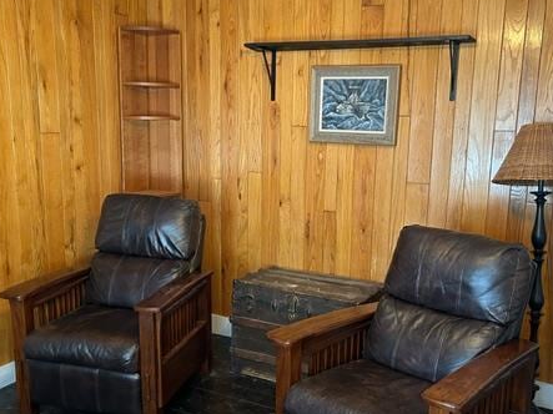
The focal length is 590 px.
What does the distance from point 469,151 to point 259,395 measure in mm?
1710

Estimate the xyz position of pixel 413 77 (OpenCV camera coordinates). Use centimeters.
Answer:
(74, -69, 323)

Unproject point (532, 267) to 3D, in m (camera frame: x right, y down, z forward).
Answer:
(1.03, 0.24, 2.36)

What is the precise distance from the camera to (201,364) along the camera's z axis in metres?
3.27

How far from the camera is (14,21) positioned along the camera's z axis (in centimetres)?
314

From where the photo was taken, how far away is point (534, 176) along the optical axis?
2.53 metres

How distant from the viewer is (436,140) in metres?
3.19

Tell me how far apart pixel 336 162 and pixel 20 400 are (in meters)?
2.10

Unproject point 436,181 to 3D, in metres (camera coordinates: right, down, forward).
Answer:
(0.87, -0.14, 3.21)

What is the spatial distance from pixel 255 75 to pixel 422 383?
2.18 m

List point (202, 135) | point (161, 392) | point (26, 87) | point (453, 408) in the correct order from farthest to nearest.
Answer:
1. point (202, 135)
2. point (26, 87)
3. point (161, 392)
4. point (453, 408)

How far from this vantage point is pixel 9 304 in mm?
3105

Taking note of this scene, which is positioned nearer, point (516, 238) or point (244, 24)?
point (516, 238)

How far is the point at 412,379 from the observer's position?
2301 millimetres

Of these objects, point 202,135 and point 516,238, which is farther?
point 202,135

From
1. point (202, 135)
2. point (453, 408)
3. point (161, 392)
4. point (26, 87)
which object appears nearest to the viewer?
point (453, 408)

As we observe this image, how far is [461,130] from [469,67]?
1.04 ft

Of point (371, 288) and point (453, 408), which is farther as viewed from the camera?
point (371, 288)

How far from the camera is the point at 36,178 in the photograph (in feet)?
10.9

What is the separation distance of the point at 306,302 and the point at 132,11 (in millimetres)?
2210

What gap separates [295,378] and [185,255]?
1.13 m

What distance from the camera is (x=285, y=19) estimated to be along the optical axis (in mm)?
3560

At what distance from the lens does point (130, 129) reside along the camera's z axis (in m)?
3.96
